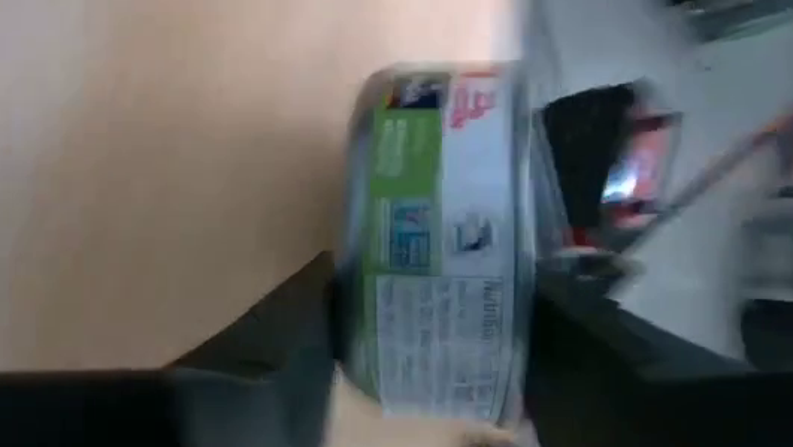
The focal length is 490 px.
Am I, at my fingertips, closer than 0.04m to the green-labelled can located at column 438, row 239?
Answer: yes
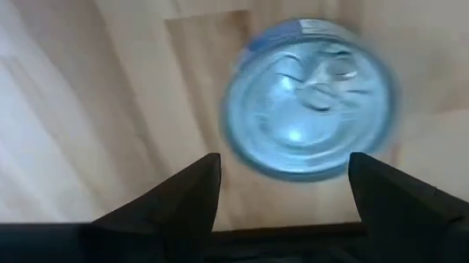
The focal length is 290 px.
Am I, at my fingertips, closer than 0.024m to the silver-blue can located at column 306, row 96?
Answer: no
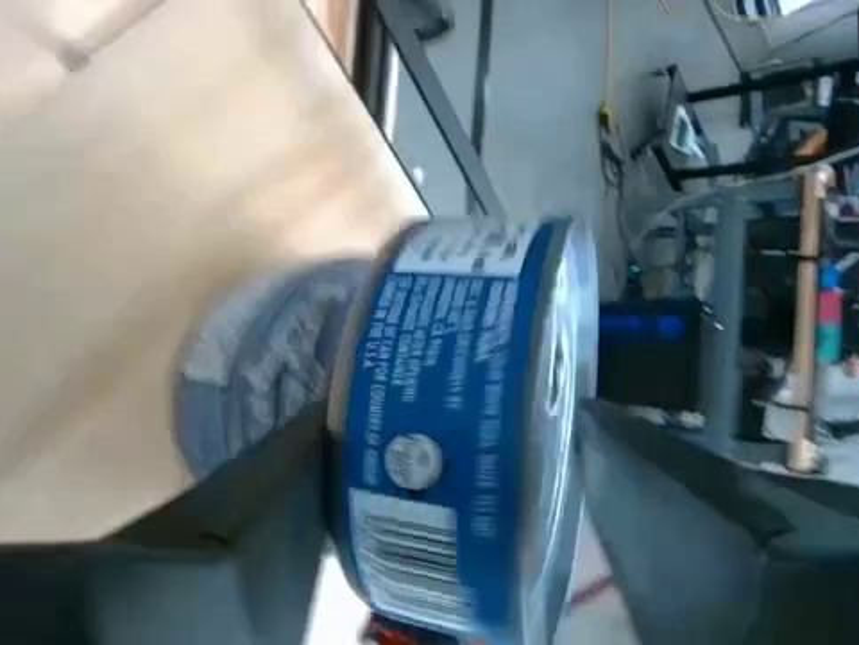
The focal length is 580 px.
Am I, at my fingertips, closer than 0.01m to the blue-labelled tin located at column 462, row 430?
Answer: no
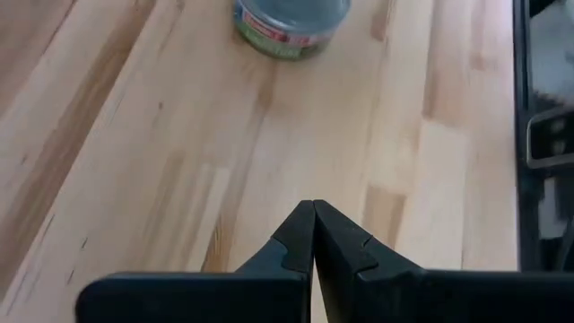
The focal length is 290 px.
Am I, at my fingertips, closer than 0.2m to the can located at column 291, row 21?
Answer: yes
